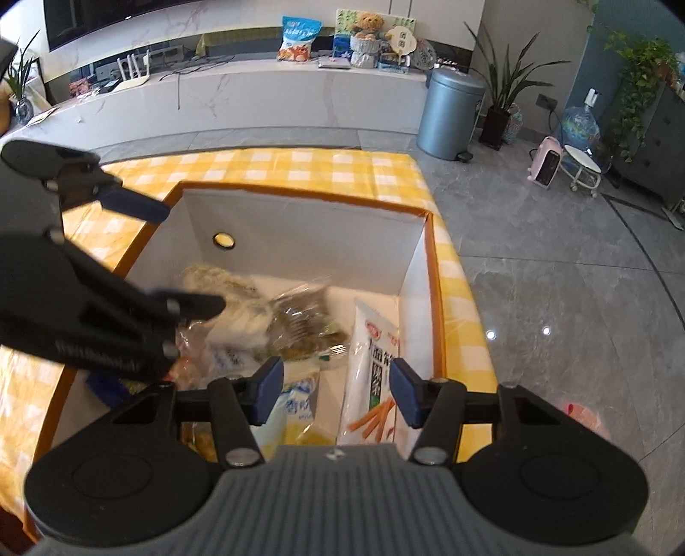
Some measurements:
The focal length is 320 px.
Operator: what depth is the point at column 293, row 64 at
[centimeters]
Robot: 121.7 centimeters
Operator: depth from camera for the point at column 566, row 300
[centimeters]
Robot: 89.4 centimeters
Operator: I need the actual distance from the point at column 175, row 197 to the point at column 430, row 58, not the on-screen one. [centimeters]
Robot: 159.8 centimeters
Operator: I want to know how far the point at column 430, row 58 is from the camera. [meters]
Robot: 1.251 meters
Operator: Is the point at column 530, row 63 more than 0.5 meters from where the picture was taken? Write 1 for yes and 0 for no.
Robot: 1
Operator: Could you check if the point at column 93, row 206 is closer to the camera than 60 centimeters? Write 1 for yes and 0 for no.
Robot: 1
